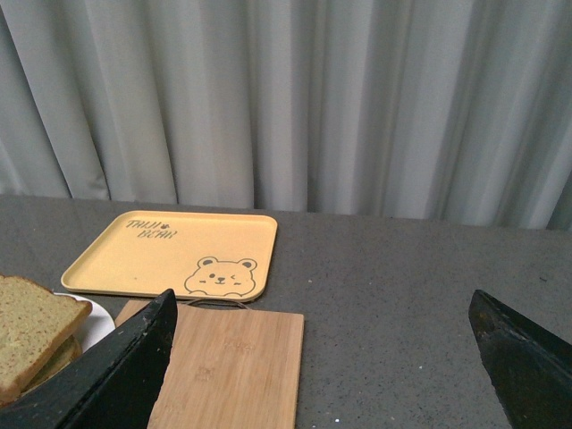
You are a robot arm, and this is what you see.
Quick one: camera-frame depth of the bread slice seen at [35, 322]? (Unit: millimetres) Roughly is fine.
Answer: 373
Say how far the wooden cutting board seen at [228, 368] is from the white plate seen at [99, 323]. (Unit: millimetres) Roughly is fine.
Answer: 169
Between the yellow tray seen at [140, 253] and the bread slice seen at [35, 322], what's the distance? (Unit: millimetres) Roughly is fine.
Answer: 225
